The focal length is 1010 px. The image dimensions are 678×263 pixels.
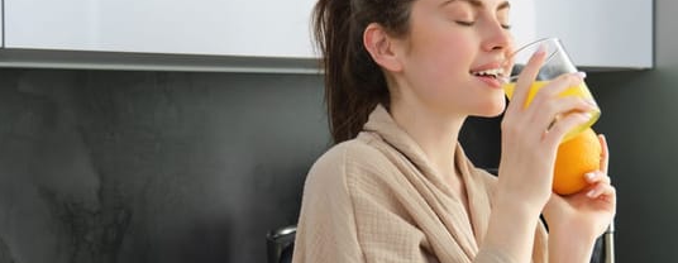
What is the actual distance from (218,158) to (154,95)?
18 centimetres

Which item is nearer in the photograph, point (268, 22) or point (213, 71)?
point (268, 22)

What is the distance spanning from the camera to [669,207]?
2121 millimetres

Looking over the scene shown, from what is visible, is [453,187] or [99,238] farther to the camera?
[99,238]

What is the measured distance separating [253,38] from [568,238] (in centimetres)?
68

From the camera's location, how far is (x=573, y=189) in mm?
1061

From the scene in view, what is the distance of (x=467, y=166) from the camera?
44.3 inches

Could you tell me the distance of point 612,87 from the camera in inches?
88.9

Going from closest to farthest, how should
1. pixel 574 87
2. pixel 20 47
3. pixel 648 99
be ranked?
pixel 574 87 → pixel 20 47 → pixel 648 99

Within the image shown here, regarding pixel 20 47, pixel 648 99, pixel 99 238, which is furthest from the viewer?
pixel 648 99

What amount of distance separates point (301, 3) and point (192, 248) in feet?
1.87

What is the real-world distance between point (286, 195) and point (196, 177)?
208mm

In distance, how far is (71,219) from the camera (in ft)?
5.82

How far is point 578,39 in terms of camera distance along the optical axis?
1.99 meters

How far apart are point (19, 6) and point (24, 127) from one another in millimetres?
408

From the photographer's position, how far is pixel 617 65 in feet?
6.75

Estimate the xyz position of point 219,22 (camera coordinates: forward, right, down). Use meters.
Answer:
(1.52, -0.18, -0.16)

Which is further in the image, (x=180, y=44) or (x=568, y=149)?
(x=180, y=44)

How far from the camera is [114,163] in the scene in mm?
1819

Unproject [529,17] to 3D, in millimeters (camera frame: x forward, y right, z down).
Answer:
(1900, 361, -217)

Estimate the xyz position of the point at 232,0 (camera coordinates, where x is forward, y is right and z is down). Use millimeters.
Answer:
(1528, -161, -198)

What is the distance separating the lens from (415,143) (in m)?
1.03

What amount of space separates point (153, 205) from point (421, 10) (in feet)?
3.21
